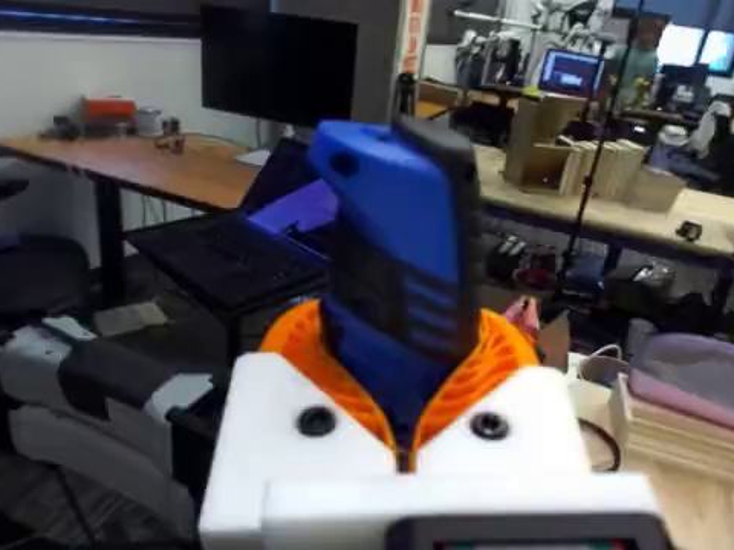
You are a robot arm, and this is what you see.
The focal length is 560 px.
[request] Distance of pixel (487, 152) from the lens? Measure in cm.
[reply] 248.0 centimetres
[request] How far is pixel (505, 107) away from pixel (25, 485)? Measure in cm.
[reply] 294.0 centimetres
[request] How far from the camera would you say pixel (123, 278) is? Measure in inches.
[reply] 89.3 inches
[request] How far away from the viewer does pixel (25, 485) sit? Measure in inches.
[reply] 54.9 inches
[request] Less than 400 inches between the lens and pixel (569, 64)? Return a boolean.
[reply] True
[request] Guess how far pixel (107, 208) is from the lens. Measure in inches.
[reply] 84.2 inches
